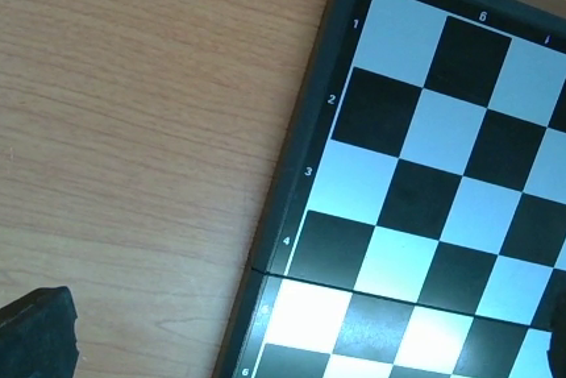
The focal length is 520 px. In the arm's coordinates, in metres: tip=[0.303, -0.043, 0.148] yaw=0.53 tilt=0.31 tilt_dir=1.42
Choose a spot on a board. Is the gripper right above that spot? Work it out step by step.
Board: at (488, 157)
Going straight down, the gripper lands at: (251, 154)
Error right in the picture: about 0.103 m
Error up in the picture: about -0.001 m
Picture right, in the arm's axes = (cos(yaw), sin(yaw)) = (cos(0.53), sin(0.53)) = (0.863, 0.506)
Picture up, in the arm's axes = (-sin(yaw), cos(yaw)) = (-0.506, 0.863)
Move = error right * picture right + error up * picture up = 0.103 * (0.863, 0.506) + (-0.001) * (-0.506, 0.863) = (0.089, 0.051) m
New position = tip + move = (0.303, -0.043) + (0.089, 0.051) = (0.392, 0.008) m
Length of the move = sqrt(0.089^2 + 0.051^2) = 0.103 m
Lined up (within 0.02 m)? 0.103 >= 0.02, so no
